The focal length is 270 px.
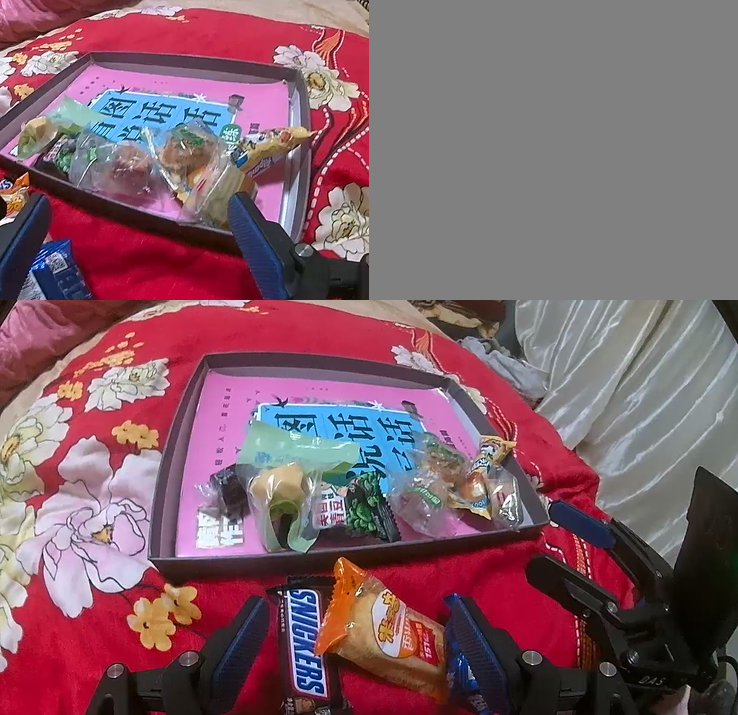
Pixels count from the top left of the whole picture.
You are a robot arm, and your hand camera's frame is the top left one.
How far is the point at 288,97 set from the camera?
280mm

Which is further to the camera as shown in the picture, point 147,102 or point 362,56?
point 362,56

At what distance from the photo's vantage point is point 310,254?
0.253 ft

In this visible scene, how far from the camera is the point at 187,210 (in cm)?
15.8

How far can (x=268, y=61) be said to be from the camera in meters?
0.38

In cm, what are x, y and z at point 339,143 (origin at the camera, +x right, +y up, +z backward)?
(13.8, 0.2, -21.0)

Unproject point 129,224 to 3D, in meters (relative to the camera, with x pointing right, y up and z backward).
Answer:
(-0.036, -0.051, -0.173)

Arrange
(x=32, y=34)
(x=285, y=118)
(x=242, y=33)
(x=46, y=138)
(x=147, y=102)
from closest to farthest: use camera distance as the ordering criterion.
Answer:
(x=46, y=138)
(x=285, y=118)
(x=147, y=102)
(x=242, y=33)
(x=32, y=34)

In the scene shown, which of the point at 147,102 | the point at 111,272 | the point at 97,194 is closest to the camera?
the point at 111,272

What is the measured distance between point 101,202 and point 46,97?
0.21 metres

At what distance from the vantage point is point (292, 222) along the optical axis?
0.17m

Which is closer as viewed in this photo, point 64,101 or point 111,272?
point 111,272

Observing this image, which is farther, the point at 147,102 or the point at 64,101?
the point at 147,102

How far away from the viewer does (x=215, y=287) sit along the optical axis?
0.15 m

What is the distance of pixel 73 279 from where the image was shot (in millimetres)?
133

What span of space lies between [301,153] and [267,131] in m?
0.04

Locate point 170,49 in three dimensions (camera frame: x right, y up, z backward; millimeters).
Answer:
(-21, 171, -433)

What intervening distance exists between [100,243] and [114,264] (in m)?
0.02

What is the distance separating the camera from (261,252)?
0.09 m

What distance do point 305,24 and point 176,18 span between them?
1.033 ft

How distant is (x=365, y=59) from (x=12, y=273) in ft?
1.77

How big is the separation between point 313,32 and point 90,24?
512 mm

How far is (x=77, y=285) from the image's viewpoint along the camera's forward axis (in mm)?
133
